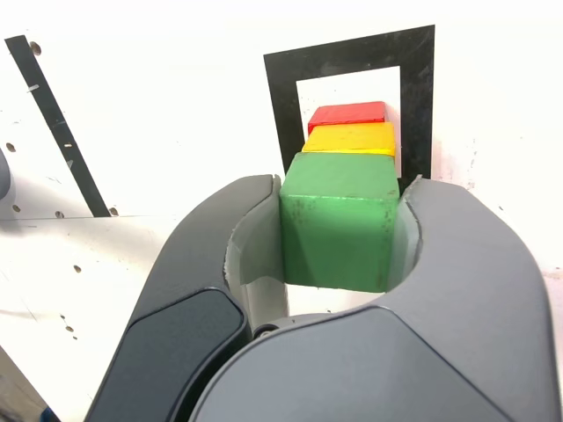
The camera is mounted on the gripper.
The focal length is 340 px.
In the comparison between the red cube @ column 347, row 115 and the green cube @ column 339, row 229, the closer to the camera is the green cube.
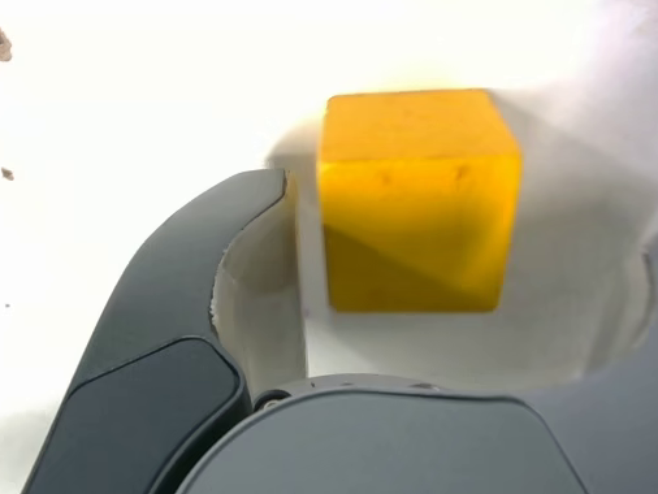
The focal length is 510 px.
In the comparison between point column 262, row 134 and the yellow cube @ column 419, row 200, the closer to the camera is the yellow cube @ column 419, row 200.
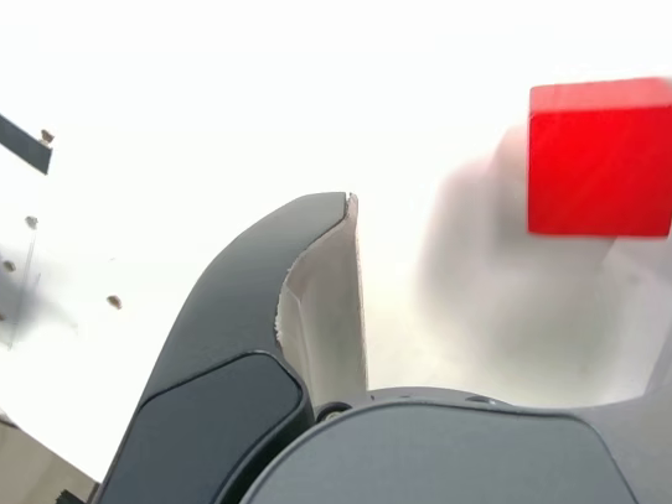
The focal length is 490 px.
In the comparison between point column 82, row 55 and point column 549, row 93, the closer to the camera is point column 549, row 93.
